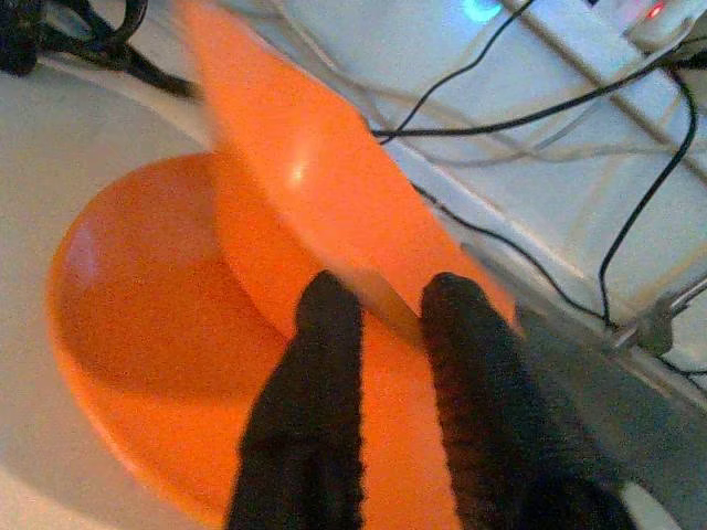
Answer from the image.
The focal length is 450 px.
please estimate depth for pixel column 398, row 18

446mm.

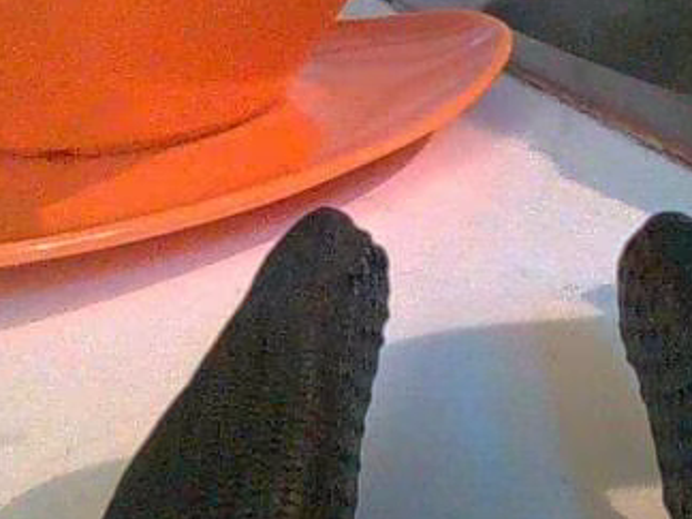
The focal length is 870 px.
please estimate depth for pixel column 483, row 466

116mm.

